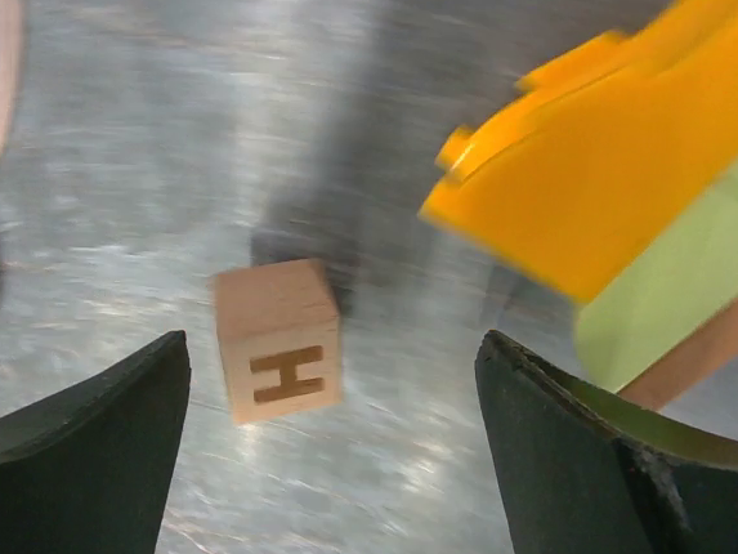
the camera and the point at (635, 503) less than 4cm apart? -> nope
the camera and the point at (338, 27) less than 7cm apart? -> nope
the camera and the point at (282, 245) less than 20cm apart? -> yep
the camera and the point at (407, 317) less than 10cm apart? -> nope
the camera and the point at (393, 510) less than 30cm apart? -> yep
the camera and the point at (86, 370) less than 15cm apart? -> nope
